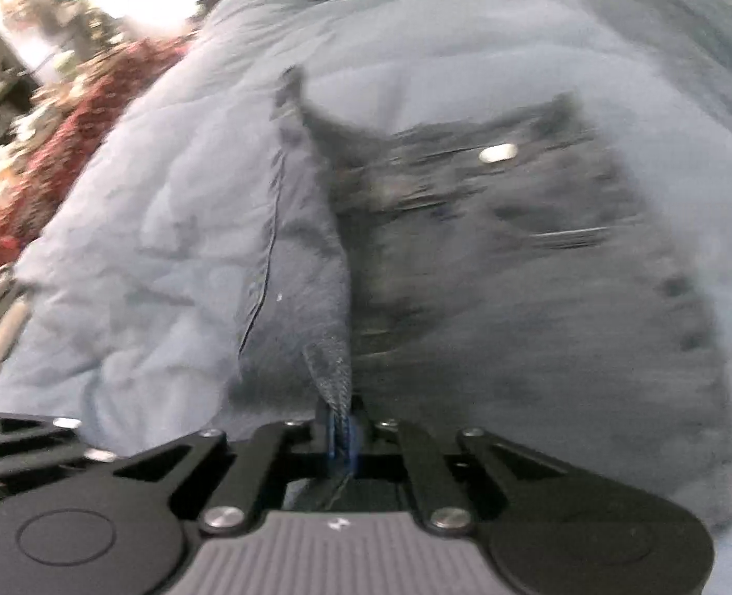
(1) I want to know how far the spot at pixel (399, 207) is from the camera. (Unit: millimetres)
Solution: 296 mm
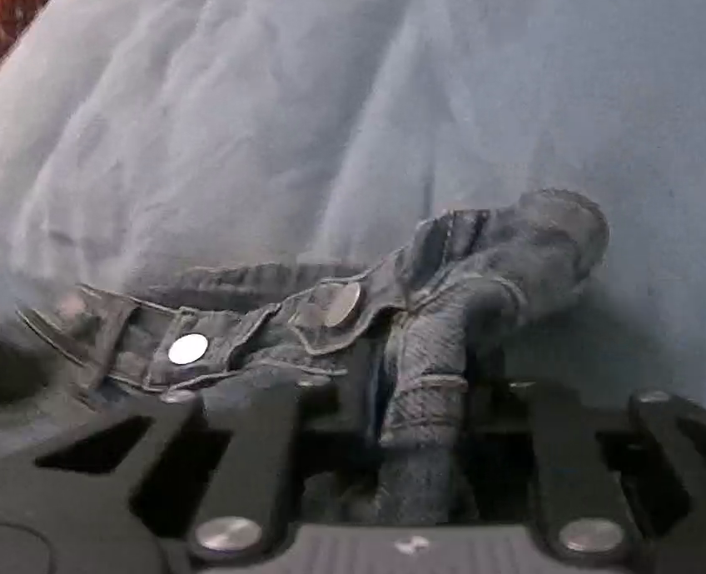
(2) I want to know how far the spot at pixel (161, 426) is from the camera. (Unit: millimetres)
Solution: 82 mm
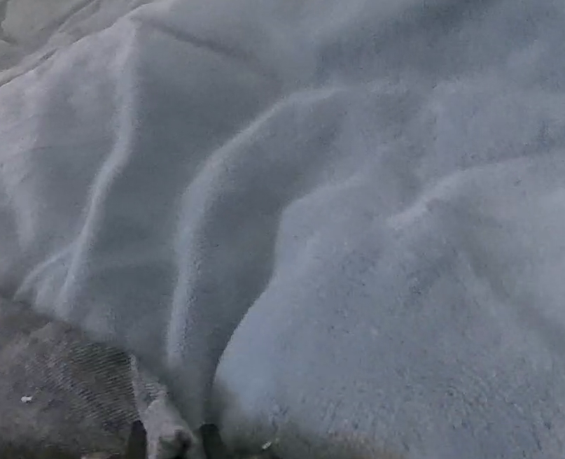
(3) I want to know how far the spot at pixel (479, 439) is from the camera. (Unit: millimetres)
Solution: 107 mm
